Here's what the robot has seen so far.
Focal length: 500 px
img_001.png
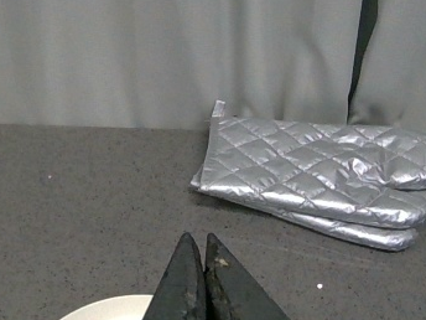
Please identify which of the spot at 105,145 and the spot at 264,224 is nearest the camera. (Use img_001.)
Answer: The spot at 264,224
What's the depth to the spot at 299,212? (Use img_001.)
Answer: Approx. 49.5 centimeters
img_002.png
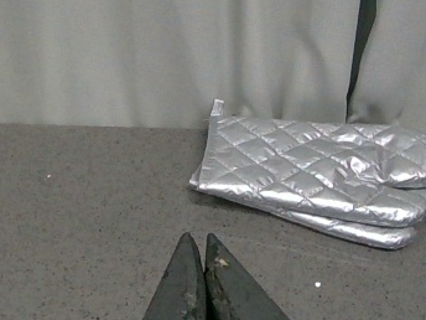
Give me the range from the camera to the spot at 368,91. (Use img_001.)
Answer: Approx. 60.1 centimeters
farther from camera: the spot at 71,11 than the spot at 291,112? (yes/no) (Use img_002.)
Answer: No
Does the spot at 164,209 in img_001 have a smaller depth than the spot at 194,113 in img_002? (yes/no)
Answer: Yes
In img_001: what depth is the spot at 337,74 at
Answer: Approx. 58.5 centimeters
